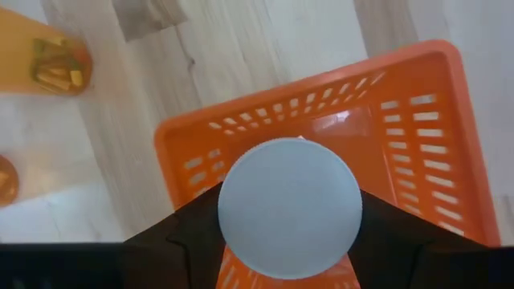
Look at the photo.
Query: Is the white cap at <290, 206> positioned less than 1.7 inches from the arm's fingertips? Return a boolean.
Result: True
